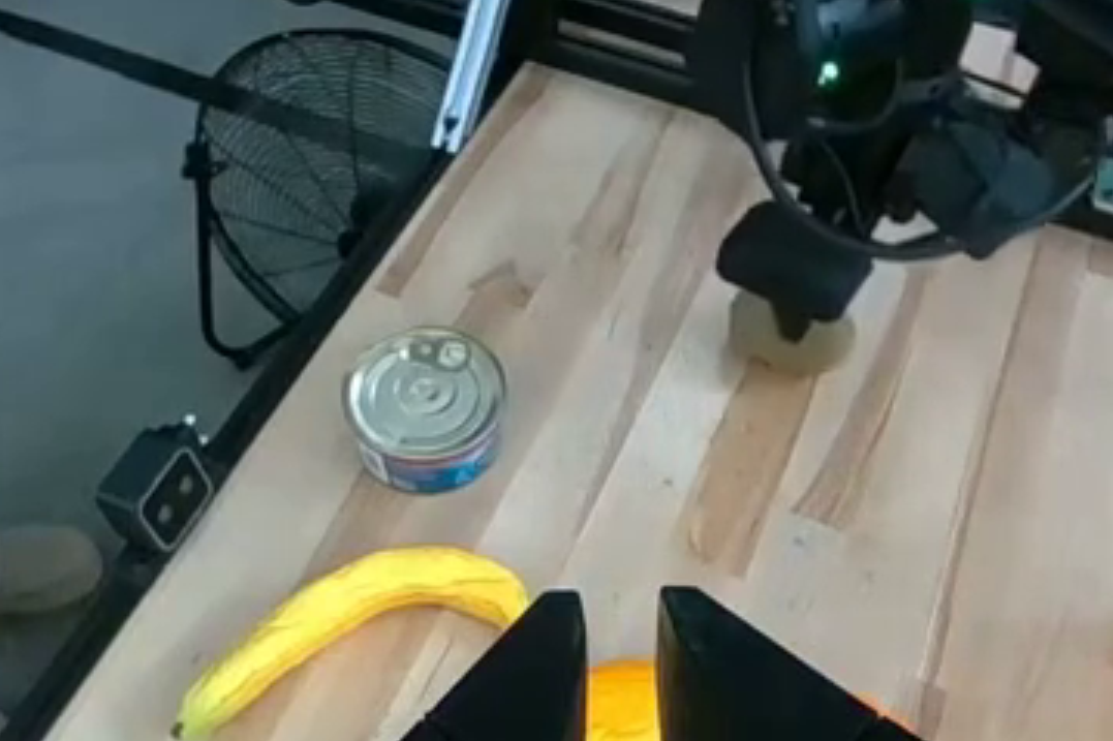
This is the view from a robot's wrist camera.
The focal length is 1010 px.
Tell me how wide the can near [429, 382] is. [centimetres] 8.2cm
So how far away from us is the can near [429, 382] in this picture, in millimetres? 532mm
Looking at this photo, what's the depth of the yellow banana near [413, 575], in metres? 0.484m
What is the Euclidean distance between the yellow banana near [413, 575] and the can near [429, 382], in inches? 4.2in
